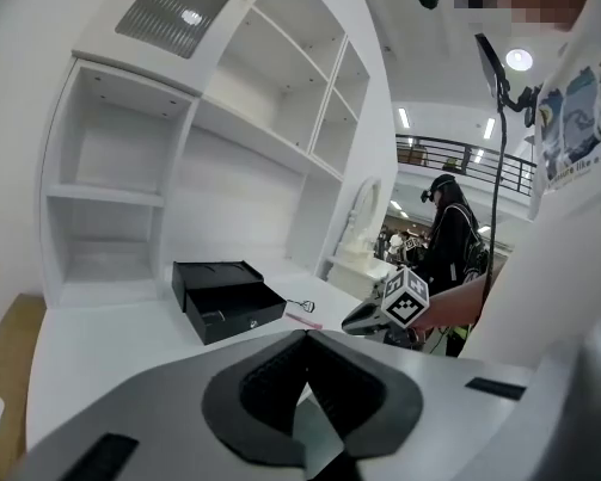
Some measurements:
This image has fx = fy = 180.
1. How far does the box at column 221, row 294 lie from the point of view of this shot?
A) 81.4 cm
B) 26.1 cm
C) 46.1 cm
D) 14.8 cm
C
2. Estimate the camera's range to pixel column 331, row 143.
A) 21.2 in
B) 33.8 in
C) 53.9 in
B
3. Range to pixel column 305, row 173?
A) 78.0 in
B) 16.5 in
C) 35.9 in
C
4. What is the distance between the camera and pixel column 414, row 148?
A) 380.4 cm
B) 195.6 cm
A
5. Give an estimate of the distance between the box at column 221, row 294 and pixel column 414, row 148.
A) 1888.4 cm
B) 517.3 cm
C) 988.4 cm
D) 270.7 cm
B
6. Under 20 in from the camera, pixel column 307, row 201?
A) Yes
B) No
B
